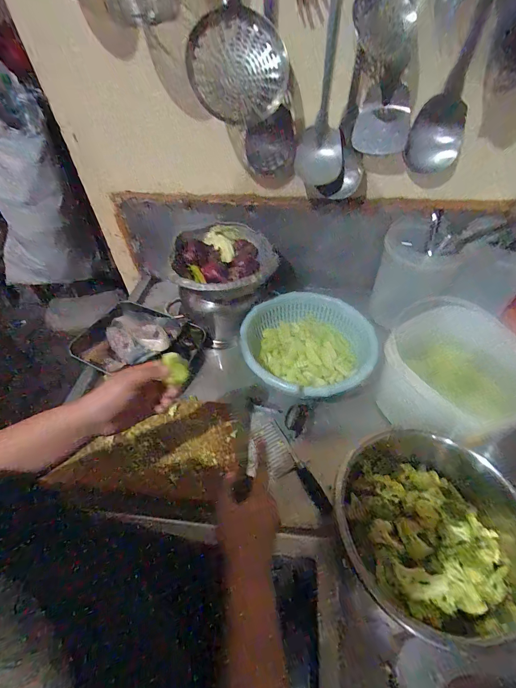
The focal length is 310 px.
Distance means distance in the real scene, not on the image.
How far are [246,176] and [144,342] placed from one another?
0.434 meters

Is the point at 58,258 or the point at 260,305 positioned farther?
the point at 58,258

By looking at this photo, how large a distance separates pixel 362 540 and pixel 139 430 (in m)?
0.410

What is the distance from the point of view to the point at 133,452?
1.777 ft

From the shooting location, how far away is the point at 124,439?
55.6 cm

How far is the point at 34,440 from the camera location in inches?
13.06

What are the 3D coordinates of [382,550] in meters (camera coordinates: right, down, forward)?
(0.176, 0.292, 0.436)

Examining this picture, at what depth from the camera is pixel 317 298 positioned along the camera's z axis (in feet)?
2.372

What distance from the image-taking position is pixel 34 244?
1393 mm

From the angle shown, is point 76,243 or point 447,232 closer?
point 447,232

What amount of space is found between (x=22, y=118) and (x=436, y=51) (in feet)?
3.639

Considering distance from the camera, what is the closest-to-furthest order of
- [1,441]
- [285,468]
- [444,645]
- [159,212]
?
1. [1,441]
2. [444,645]
3. [285,468]
4. [159,212]

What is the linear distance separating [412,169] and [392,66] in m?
0.176

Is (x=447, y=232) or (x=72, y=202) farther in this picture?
(x=72, y=202)

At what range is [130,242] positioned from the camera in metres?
0.851

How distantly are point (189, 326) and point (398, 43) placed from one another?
25.03 inches

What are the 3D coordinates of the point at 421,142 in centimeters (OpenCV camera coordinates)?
(31.8, -39.1, 58.7)

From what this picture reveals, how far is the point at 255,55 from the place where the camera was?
1.703ft

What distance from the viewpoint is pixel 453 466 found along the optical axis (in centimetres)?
53.4

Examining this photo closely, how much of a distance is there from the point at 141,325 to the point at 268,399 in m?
0.324

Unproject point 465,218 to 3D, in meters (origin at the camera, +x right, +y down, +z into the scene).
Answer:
(0.450, -0.271, 0.656)

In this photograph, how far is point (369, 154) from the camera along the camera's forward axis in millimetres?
613

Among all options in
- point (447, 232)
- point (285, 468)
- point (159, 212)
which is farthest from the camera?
point (159, 212)
